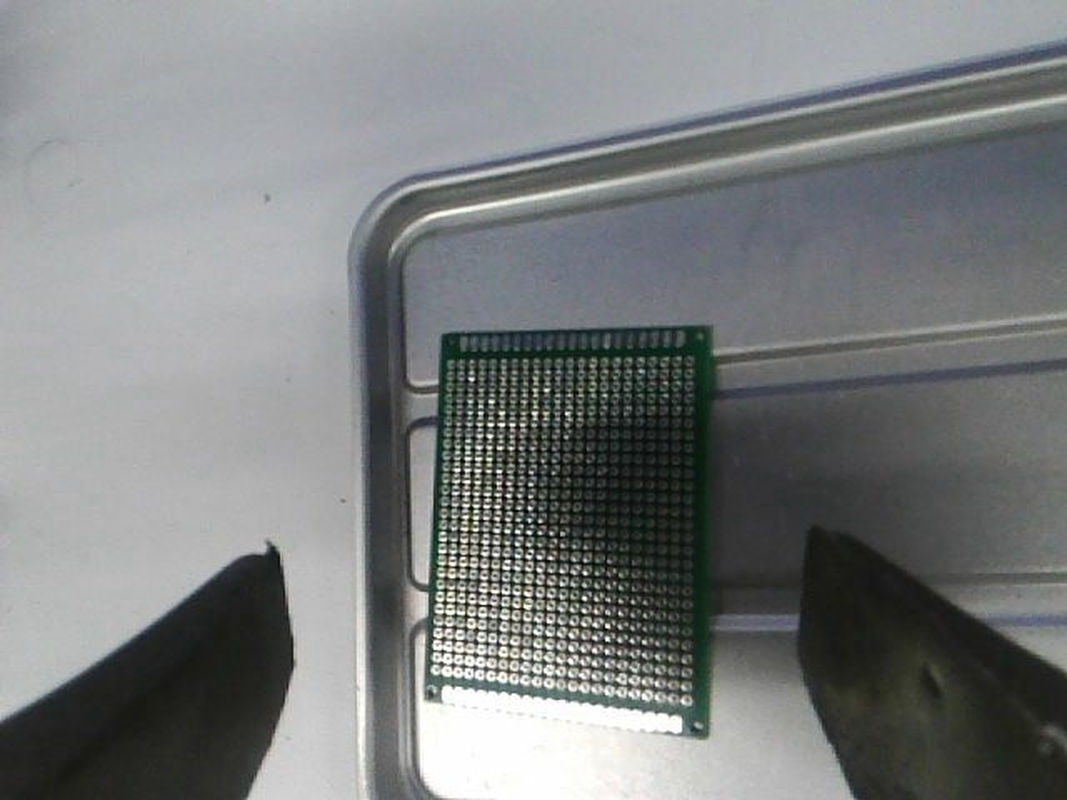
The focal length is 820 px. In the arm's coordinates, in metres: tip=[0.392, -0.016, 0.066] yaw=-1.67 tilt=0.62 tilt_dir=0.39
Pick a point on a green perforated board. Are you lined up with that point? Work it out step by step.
Green perforated board: at (572, 529)
Going straight down, the gripper lands at: (632, 581)
Gap right in the picture ≈ -0.012 m
Gap up in the picture ≈ 0.011 m
Picture right, in the arm's axes = (cos(yaw), sin(yaw)) = (cos(-1.67), sin(-1.67)) = (-0.099, -0.995)
Picture up, in the arm's axes = (-sin(yaw), cos(yaw)) = (0.995, -0.099)
Move = gap right × picture right + gap up × picture up = -0.012 × (-0.099, -0.995) + 0.011 × (0.995, -0.099) = (0.012, 0.011) m
Goal = tip + move = (0.392, -0.016) + (0.012, 0.011) = (0.404, -0.005) m
Length of the move = √(0.012² + 0.011²) = 0.016 m
Lined up (within 0.02 m)? 0.016 < 0.02, so yes
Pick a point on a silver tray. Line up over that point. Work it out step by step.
Silver tray: at (375, 500)
Going straight down, the gripper lands at: (632, 581)
Gap right in the picture ≈ -0.058 m
Gap up in the picture ≈ 0.018 m
Picture right, in the arm's axes = (cos(yaw), sin(yaw)) = (cos(-1.67), sin(-1.67)) = (-0.099, -0.995)
Picture up, in the arm's axes = (-sin(yaw), cos(yaw)) = (0.995, -0.099)
Move = gap right × picture right + gap up × picture up = -0.058 × (-0.099, -0.995) + 0.018 × (0.995, -0.099) = (0.024, 0.056) m
Goal = tip + move = (0.392, -0.016) + (0.024, 0.056) = (0.416, 0.040) m
Length of the move = √(0.024² + 0.056²) = 0.061 m
Lined up to begin with (within 0.02 m)? 0.061 ≥ 0.02, so no
